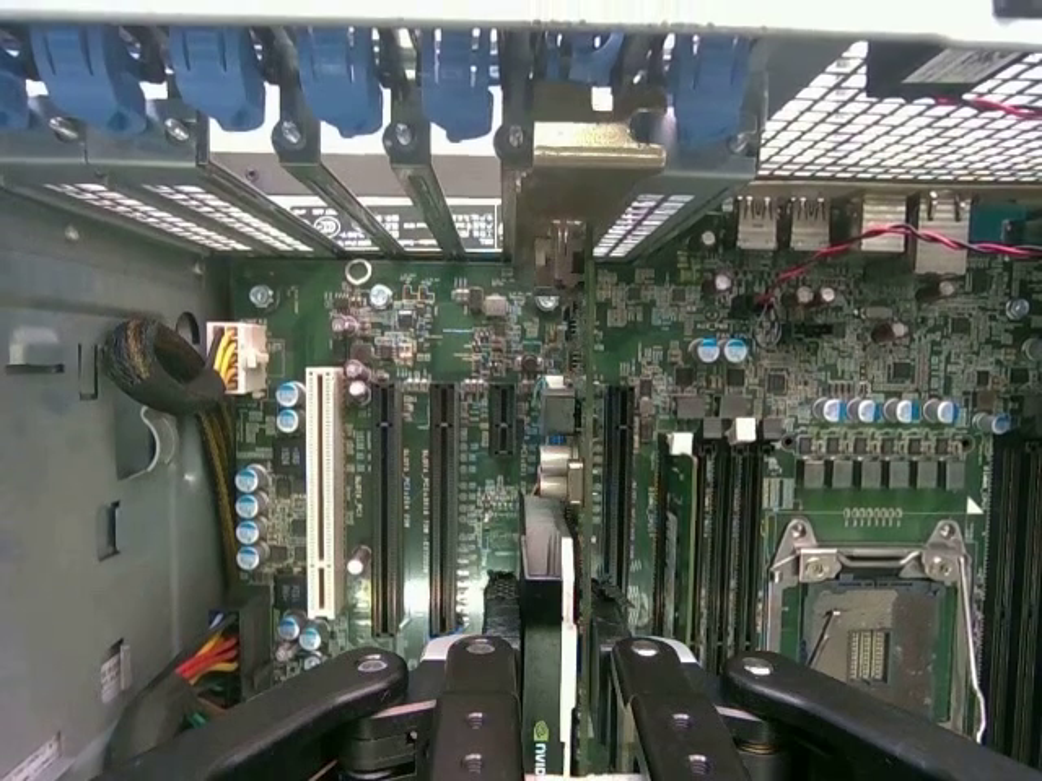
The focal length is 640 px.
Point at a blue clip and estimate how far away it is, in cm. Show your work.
Position in the image: (341, 74)
Edge pixels: (304, 87), (375, 75)
Size in pixels = √((375 − 304)² + (87 − 75)²) = 72 px
Actual size ≈ 1.2 cm
Distance = focal length × actual size / size in pixels = 640 × 1.2 / 72 = 10.7 cm
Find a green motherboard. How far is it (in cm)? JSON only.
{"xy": [440, 327], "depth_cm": 22.7}
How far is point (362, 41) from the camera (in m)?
0.103
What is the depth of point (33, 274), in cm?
14.1
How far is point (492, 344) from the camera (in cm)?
22.7
